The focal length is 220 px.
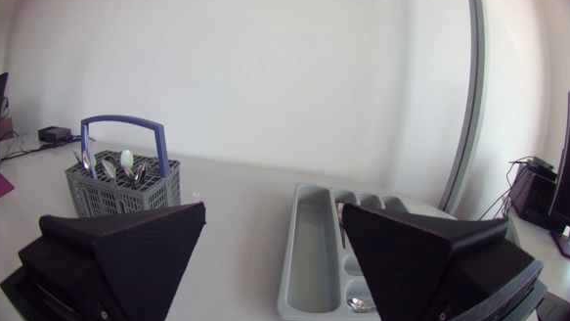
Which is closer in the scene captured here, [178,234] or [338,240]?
[178,234]

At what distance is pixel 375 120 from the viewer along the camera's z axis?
752 mm

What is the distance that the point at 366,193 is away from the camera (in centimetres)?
53.7

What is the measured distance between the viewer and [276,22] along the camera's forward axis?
0.653 metres

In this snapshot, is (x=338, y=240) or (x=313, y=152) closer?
(x=338, y=240)

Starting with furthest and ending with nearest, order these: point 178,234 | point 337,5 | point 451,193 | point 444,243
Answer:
point 337,5 > point 451,193 > point 178,234 > point 444,243

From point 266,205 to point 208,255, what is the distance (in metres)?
0.228

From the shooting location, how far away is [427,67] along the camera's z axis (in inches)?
26.65

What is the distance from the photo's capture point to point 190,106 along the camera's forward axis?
74.9cm

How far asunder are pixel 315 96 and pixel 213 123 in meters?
0.374

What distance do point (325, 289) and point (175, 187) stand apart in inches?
12.95

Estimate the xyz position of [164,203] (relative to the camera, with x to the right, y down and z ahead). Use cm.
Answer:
(-21.1, 7.7, 34.7)

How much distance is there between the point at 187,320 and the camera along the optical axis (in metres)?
0.213

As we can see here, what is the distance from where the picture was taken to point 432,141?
768 millimetres

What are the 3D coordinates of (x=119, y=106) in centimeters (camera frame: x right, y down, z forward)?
(-71.1, -22.8, 74.5)

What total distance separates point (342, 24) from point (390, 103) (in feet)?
1.077

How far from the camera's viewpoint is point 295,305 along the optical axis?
270 mm
